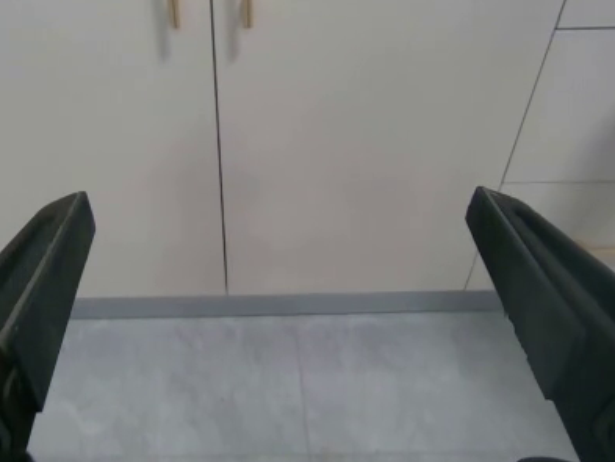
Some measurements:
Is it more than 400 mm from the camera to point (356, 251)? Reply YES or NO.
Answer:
YES
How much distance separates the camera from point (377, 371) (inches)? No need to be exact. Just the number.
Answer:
36
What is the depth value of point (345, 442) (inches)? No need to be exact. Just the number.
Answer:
32
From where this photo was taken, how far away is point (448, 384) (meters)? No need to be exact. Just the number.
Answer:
0.89
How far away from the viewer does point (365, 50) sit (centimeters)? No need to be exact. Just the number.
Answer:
63
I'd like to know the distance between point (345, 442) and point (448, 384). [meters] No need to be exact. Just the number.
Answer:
0.21
